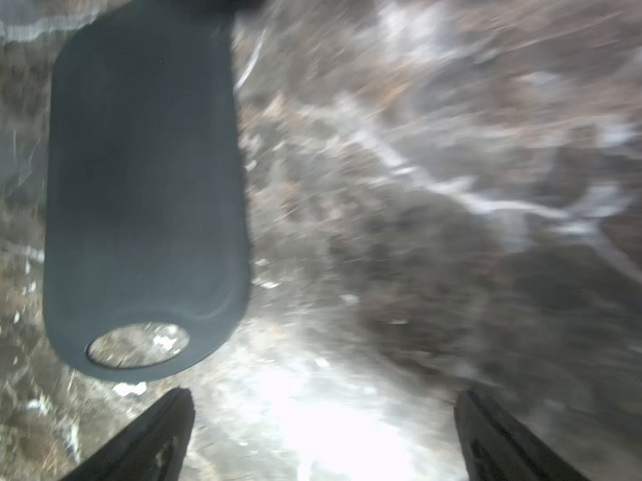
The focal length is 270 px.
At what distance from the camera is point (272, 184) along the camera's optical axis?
0.170 m

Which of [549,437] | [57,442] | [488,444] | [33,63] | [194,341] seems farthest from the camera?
[33,63]

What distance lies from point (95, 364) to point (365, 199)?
220mm

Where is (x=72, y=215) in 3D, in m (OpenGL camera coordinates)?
(-0.191, 0.018, -0.207)

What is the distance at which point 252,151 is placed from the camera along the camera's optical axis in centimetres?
17.5

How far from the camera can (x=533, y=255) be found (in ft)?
0.439

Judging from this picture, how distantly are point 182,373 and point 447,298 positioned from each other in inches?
6.68

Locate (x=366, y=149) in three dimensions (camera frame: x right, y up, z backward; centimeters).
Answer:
(2.6, 4.9, -15.8)

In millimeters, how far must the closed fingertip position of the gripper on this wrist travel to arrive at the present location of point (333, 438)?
76

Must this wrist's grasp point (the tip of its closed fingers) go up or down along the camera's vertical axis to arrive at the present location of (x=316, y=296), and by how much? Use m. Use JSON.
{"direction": "up", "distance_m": 0.022}

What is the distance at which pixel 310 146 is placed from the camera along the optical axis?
166mm

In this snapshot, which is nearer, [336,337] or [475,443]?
[475,443]

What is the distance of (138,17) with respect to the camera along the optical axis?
0.205 meters

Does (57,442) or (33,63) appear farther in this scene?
(33,63)

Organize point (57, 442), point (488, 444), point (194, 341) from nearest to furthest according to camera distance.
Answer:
point (488, 444)
point (194, 341)
point (57, 442)

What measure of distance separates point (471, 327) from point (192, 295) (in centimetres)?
16.7

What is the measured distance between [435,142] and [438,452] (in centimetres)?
15.2

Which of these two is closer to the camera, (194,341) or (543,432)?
(543,432)

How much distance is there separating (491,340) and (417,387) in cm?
4.4

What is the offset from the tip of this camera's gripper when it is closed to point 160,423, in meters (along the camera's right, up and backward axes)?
(-0.047, 0.003, 0.018)

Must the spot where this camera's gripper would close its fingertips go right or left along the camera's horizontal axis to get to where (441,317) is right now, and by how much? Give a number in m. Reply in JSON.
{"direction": "right", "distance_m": 0.063}

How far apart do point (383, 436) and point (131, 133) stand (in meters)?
0.249

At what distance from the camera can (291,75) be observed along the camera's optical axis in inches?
6.78

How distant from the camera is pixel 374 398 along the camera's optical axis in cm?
14.6

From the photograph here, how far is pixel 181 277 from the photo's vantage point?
7.08 inches

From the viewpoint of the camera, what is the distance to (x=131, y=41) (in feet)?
0.674

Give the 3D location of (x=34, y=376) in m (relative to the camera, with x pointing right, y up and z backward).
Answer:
(-0.223, -0.099, -0.207)
